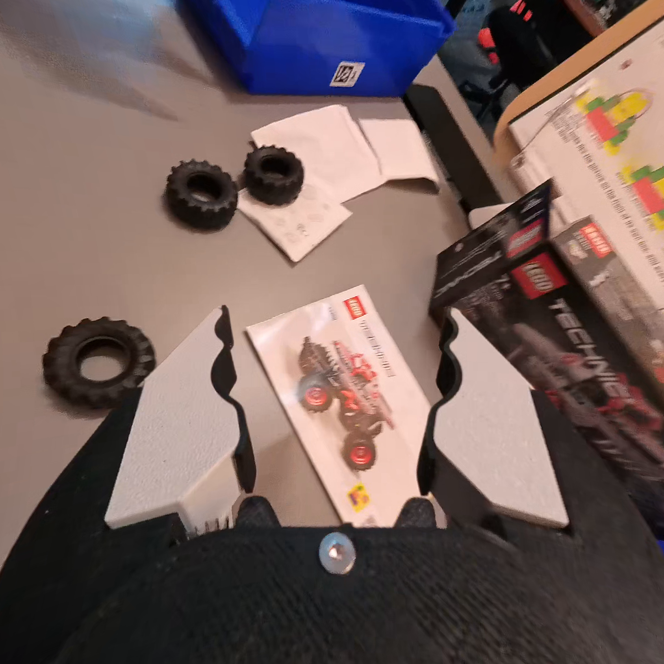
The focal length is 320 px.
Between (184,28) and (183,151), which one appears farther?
(184,28)

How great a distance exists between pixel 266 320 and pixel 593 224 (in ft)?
0.973

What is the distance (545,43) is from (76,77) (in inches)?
79.10

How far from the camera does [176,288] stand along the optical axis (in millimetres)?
247

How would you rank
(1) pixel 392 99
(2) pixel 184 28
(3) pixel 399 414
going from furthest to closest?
(1) pixel 392 99 → (2) pixel 184 28 → (3) pixel 399 414

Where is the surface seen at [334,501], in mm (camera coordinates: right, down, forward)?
(2, 128, 237)

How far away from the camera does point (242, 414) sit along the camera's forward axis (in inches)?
3.12

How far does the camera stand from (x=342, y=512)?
23.7cm

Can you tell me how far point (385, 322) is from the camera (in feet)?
1.055

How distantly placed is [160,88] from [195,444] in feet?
1.223

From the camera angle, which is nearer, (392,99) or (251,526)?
(251,526)

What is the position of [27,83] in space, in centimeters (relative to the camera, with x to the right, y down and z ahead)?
(-24.0, -19.5, 25.4)

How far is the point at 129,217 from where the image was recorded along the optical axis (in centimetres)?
25.1

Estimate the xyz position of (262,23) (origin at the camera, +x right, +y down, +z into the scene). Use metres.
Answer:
(-0.062, -0.276, 0.286)

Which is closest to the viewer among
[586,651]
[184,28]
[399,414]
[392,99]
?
[586,651]

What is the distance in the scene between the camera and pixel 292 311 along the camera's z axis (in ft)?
0.909

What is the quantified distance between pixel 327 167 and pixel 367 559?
375 millimetres

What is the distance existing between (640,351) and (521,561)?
26.7 cm

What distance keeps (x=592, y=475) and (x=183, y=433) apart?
89 millimetres

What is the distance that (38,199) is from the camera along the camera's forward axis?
0.749 ft

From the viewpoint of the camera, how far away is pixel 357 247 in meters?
0.342

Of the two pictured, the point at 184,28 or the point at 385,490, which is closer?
the point at 385,490

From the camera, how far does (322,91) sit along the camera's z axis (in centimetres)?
40.2
